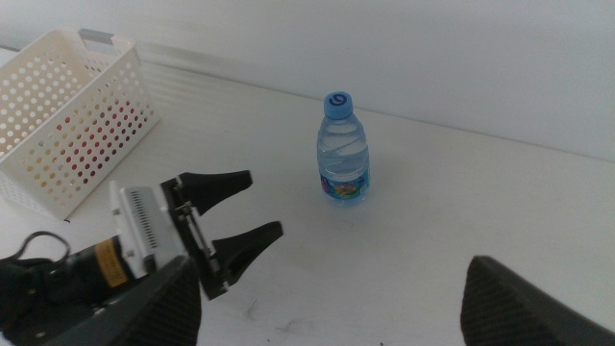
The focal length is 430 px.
lens-to-pixel (466, 317) distance (meters) ... 0.116
pixel (493, 90) camera range (meters) ... 0.591
pixel (136, 277) depth estimate (meters) ... 0.354
which farther pixel (385, 268) or pixel (32, 34) ... pixel (32, 34)
pixel (489, 259) or pixel (539, 39) farther away ... pixel (539, 39)
